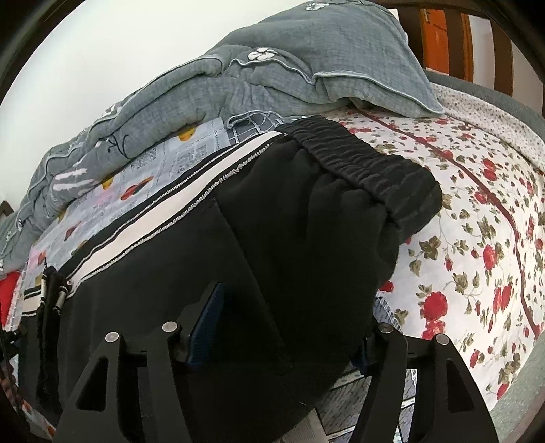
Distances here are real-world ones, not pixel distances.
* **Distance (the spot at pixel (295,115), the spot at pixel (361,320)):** 375 millimeters
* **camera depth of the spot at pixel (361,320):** 81 millimeters
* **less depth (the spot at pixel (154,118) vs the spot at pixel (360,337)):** the spot at pixel (360,337)
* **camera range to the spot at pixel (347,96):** 268 millimeters
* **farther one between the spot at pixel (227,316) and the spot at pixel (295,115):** the spot at pixel (295,115)
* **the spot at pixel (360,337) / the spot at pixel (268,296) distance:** 53 millimeters
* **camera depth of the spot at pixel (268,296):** 110 millimeters
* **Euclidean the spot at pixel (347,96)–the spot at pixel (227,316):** 335 millimeters
